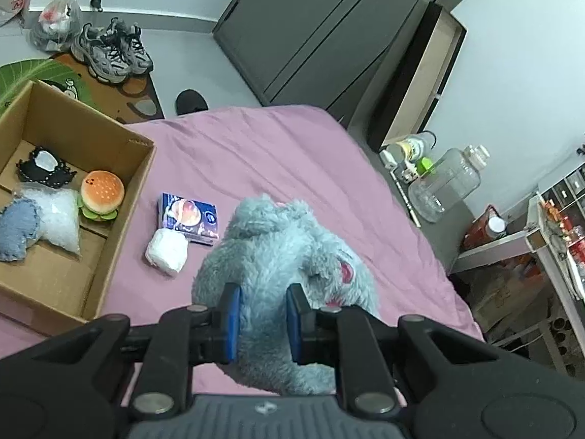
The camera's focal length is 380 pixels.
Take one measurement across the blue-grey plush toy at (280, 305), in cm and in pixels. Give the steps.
Actual size: about 7.9 cm
Endpoints: (234, 381), (327, 229)
Size in pixels = sqrt((327 - 234)^2 + (381 - 229)^2) = 178 px
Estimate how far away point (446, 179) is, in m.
0.804
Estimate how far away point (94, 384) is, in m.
0.064
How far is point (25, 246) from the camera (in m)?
0.298
